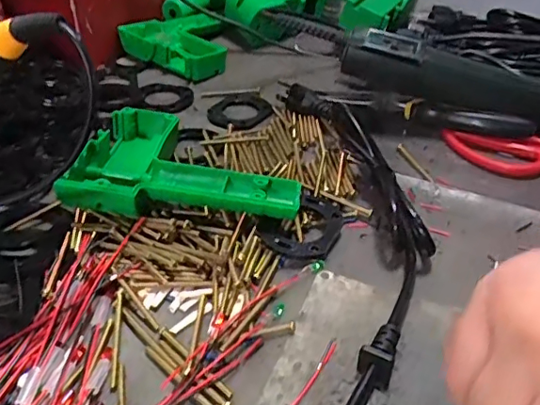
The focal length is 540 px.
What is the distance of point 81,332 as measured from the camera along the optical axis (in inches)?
11.44

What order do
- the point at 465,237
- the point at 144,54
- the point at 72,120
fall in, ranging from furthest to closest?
the point at 144,54 → the point at 72,120 → the point at 465,237

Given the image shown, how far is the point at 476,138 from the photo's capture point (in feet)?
1.521

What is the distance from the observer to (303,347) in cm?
28.8

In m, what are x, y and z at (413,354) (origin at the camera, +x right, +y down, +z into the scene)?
(0.074, 0.079, 0.280)

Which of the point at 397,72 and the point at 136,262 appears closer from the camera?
the point at 136,262

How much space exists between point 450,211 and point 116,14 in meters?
0.413

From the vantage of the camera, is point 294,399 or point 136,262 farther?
point 136,262

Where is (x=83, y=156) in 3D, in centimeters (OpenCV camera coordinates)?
(-12.7, -3.1, 36.9)

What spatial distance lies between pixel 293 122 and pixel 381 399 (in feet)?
0.886

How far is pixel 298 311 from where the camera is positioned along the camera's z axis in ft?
1.008

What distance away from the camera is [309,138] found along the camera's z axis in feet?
1.505

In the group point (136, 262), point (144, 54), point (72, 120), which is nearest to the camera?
point (136, 262)

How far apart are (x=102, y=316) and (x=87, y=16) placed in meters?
0.359

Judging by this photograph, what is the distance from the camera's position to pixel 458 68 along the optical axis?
0.458m

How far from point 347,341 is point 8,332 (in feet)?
0.585

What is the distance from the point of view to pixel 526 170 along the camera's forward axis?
43.3 centimetres

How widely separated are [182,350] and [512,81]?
0.358 m

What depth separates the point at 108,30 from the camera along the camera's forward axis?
22.90 inches

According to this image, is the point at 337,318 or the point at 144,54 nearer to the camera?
the point at 337,318

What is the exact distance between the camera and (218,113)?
49.3cm

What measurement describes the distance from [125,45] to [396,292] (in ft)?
1.365

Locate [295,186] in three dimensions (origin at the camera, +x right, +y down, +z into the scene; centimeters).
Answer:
(1.7, -1.1, 36.2)
